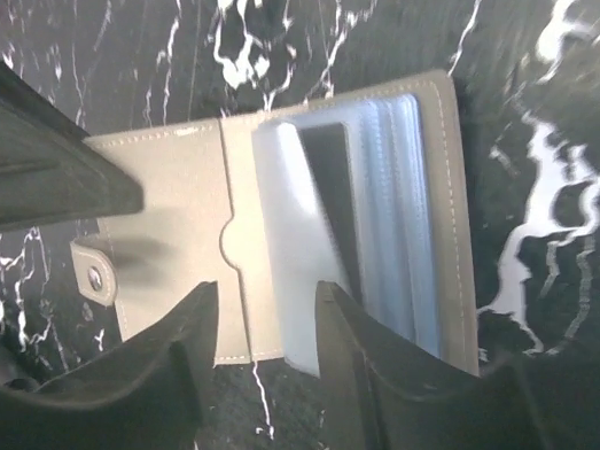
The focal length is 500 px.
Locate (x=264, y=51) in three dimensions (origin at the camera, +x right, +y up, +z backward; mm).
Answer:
(-15, 70, -200)

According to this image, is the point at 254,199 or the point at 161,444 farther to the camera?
the point at 254,199

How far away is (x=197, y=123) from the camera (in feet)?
0.647

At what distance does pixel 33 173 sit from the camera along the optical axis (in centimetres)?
18.5

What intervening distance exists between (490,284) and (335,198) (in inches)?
2.32

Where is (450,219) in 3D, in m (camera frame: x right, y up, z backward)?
(0.048, 0.002, -0.161)

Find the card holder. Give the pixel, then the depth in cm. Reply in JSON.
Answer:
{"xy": [164, 200], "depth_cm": 20.5}

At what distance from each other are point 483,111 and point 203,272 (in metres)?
0.123

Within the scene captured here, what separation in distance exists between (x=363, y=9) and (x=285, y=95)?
0.144 feet

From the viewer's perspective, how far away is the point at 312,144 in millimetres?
168

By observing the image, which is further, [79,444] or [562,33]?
[562,33]

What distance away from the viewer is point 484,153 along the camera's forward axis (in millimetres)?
162

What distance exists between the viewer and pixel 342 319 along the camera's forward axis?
10.6 centimetres

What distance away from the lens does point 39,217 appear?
18.9 centimetres

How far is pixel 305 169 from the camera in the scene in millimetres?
167

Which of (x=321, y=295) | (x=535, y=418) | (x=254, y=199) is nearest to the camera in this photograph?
(x=535, y=418)

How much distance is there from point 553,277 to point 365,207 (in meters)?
0.062

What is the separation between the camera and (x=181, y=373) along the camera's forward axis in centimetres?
9.1
